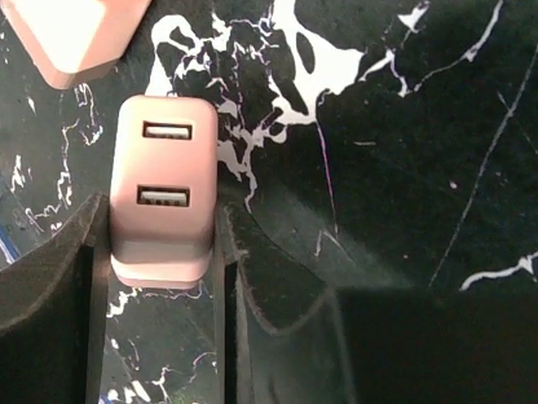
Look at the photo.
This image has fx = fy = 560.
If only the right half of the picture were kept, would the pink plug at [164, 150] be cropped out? Yes.
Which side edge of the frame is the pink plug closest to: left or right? Left.
